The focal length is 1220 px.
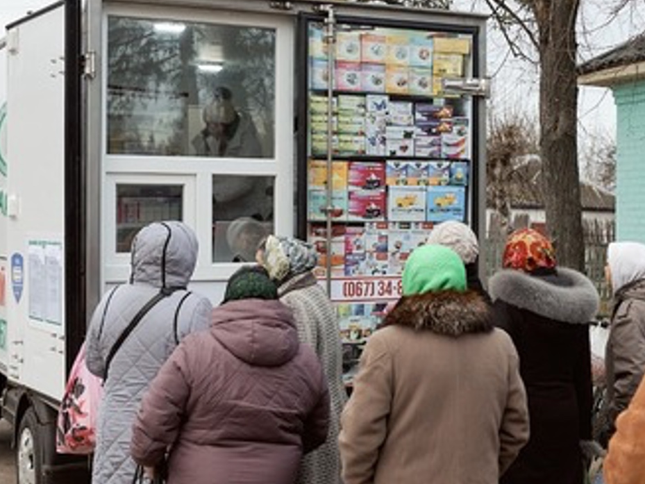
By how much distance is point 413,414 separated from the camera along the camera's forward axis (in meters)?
4.03

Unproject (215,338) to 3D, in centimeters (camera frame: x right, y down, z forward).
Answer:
(-38, 34, 436)

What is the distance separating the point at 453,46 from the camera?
7114 mm

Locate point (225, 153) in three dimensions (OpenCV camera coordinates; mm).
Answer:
(-541, -498, 6816)

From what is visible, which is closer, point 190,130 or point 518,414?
point 518,414

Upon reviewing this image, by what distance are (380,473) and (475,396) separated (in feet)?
1.34

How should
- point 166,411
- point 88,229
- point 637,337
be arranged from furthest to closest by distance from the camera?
1. point 88,229
2. point 637,337
3. point 166,411

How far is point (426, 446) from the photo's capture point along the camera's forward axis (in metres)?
4.06

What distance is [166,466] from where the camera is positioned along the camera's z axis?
14.6ft

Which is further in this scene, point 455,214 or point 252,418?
point 455,214

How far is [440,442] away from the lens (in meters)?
4.06

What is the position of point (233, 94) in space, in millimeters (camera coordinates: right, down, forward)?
(-501, -835, 6853)

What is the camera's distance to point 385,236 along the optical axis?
22.8ft

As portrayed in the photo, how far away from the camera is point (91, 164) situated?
6278mm

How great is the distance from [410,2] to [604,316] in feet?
23.4

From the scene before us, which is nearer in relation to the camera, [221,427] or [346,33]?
[221,427]

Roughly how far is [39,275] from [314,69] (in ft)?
6.34

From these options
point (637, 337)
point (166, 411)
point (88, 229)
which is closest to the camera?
point (166, 411)

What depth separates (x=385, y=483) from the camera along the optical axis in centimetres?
410

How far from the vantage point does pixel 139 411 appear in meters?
4.50

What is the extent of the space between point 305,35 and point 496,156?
25.1 metres

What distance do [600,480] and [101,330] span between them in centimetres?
219

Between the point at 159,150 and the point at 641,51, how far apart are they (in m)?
4.48
